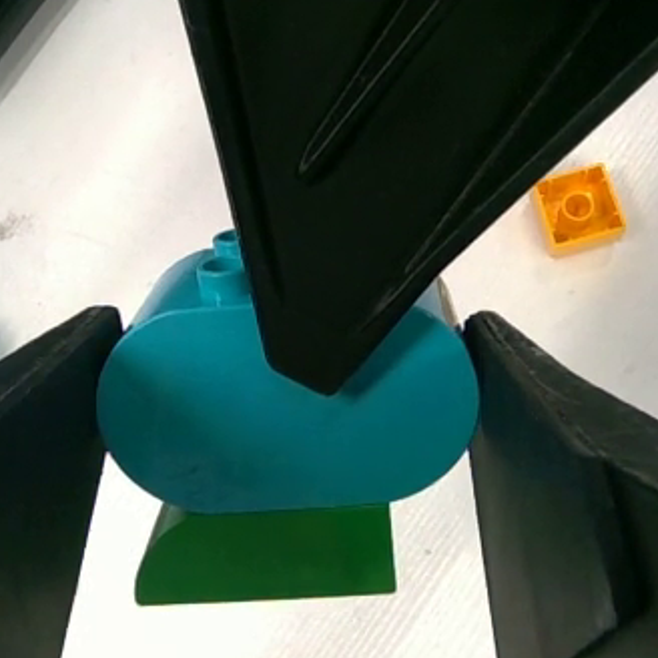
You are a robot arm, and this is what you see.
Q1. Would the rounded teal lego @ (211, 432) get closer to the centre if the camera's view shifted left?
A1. yes

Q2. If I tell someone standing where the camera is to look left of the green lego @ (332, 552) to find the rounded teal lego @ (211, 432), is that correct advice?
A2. yes

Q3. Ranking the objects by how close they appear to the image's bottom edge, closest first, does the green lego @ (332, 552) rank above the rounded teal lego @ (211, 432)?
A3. yes

